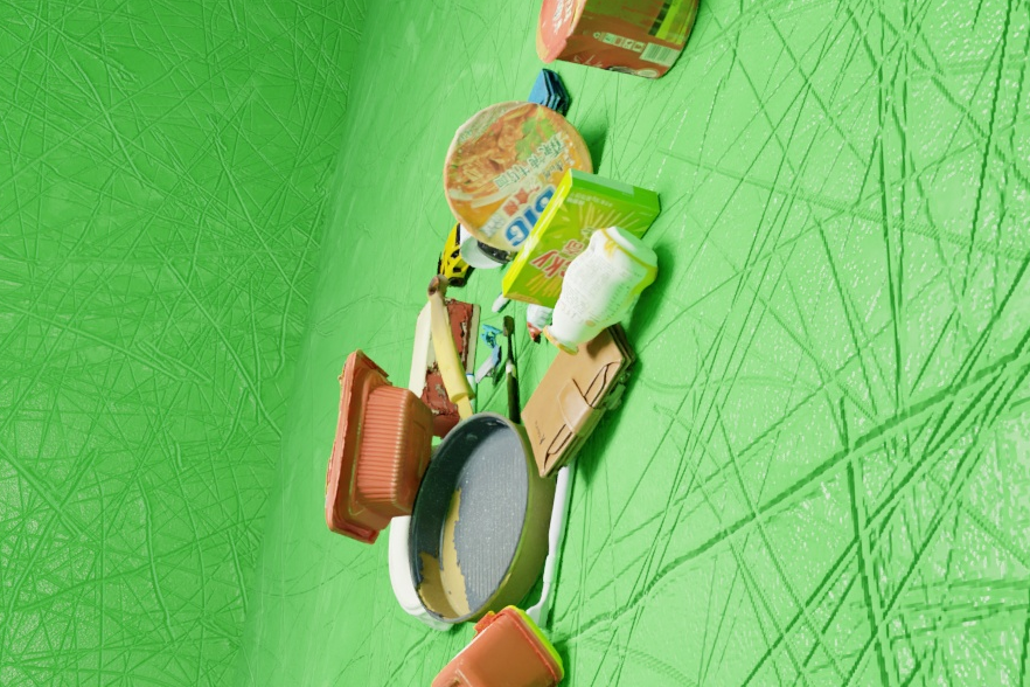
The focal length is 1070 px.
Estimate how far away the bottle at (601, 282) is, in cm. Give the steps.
Edge pixels: (637, 237), (557, 347)
Actual span ≈ 11.2 cm
Span in pixels = √((637 - 557)² + (347 - 237)²) = 136 px
Depth = focal length · actual span / span in pixels = 1070 · 11.2 / 136 = 88.1 cm
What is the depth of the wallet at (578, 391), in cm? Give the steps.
Edge pixels: (625, 336), (532, 453)
Actual span ≈ 12.9 cm
Span in pixels = √((625 - 532)² + (453 - 336)²) = 149 px
Depth = focal length · actual span / span in pixels = 1070 · 12.9 / 149 = 92.6 cm
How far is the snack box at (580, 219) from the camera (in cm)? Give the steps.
Edge pixels: (619, 181), (543, 306)
Actual span ≈ 13.0 cm
Span in pixels = √((619 - 543)² + (306 - 181)²) = 146 px
Depth = focal length · actual span / span in pixels = 1070 · 13.0 / 146 = 95.3 cm
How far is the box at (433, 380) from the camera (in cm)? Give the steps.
Edge pixels: (453, 299), (436, 437)
Actual span ≈ 17.5 cm
Span in pixels = √((453 - 436)² + (437 - 299)²) = 139 px
Depth = focal length · actual span / span in pixels = 1070 · 17.5 / 139 = 134.7 cm
